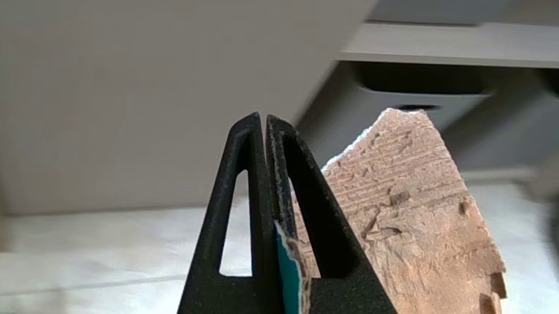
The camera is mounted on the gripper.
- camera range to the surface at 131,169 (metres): 0.72
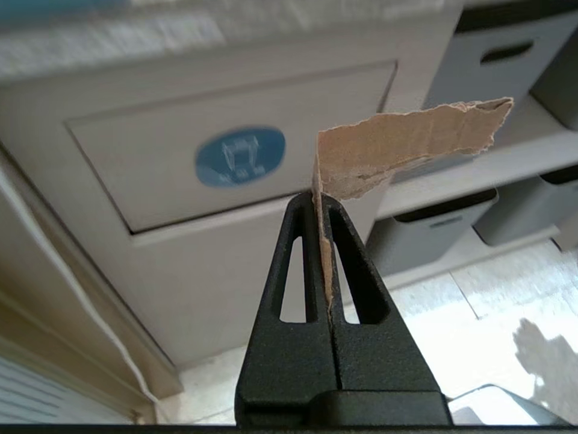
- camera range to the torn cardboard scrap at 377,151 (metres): 0.11
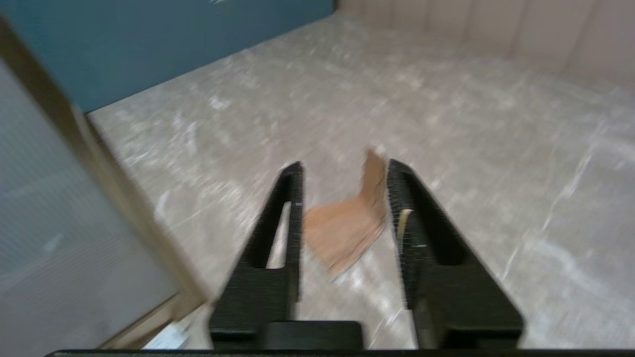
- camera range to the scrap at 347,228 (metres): 0.28
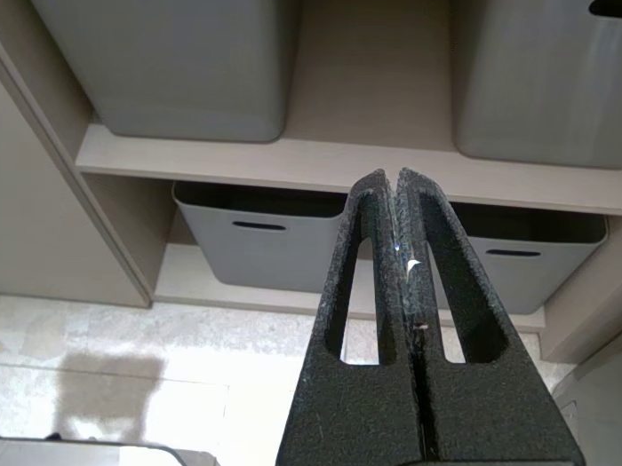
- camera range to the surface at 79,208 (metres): 0.80
